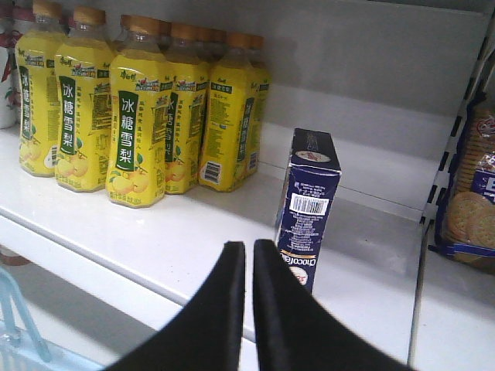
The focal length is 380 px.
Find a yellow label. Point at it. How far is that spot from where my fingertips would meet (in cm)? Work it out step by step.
Where the fingertips would meet: at (247, 269), depth ~ 12.0 cm
Yellow label: at (81, 66), depth ~ 42.2 cm
Forward = object depth - fingertip depth = 42.2 - 12.0 = 30.2 cm
Right of the fingertips ~ -18.2 cm
Down from the fingertips ~ -15.0 cm
Straight-line distance = sqrt(forward**2 + right**2 + down**2) = sqrt(30.2**2 + (-18.2)**2 + (-15.0)**2) = 38.3 cm
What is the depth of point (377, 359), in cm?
6.1
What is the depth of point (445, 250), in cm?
45.2
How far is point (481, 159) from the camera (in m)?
0.430
